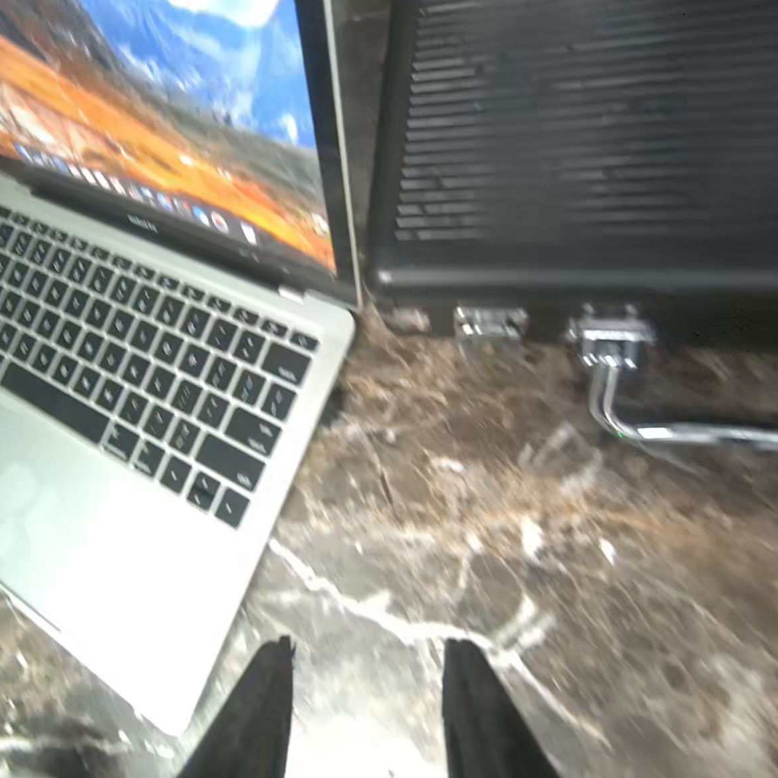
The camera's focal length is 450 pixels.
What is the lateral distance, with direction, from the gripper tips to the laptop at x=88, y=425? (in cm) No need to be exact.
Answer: Left 16 cm
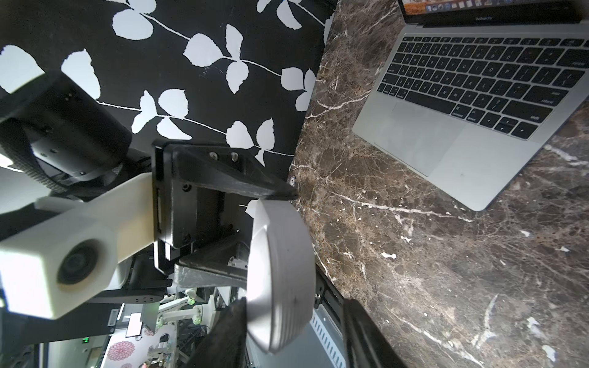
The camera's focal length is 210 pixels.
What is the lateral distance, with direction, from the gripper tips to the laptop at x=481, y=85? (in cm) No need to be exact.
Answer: Right 27 cm
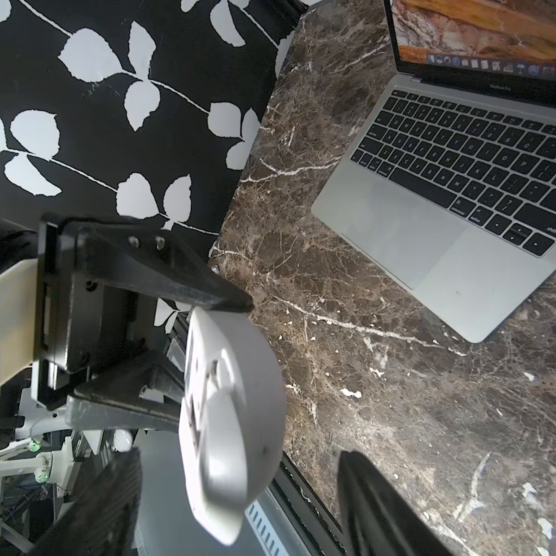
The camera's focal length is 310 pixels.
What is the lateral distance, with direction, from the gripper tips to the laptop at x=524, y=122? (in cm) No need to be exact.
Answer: Right 29 cm
